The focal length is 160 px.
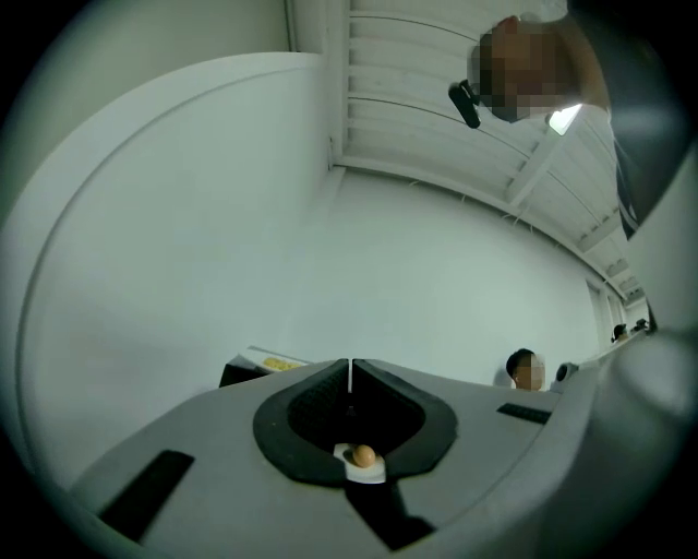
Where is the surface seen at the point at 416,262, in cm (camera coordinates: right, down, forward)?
(47.0, -11.4, 114.6)

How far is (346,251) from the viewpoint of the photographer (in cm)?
114.4

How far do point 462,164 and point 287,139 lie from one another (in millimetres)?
1633

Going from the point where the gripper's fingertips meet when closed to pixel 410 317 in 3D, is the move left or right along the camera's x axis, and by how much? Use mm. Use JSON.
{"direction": "right", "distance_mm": 368}

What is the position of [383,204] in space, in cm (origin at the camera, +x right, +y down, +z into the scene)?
(27.9, -64.0, 134.8)

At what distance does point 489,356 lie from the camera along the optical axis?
2.953 ft

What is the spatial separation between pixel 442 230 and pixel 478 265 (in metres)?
0.42

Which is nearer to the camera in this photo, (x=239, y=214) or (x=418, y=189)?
(x=239, y=214)

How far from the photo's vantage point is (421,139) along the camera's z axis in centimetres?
121.5

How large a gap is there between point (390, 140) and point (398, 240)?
1.06 metres

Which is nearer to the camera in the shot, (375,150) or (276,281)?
(276,281)

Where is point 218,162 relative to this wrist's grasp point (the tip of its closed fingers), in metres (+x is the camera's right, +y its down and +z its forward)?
(-0.436, -0.430, 0.271)

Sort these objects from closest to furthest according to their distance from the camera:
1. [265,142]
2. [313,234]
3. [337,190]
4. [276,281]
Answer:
[265,142], [276,281], [313,234], [337,190]

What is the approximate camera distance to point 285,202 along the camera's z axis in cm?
86.2

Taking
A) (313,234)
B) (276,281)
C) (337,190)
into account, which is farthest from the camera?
(337,190)

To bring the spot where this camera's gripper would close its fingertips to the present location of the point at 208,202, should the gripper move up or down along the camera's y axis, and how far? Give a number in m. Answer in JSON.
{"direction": "up", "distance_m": 0.295}

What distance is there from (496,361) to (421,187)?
168.2 cm

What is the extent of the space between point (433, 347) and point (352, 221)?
3.510ft

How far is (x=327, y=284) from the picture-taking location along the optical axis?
3.421ft

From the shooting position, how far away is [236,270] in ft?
1.98

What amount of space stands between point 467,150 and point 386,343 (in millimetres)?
1871

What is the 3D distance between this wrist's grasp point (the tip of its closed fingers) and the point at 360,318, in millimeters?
886

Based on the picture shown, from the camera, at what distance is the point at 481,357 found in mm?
898

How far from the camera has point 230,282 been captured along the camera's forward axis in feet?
1.91

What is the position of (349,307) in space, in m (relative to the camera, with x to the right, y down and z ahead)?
(-0.010, 0.178, 0.997)

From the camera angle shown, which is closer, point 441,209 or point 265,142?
point 265,142

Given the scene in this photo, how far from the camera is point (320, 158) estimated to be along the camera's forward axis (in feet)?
3.83
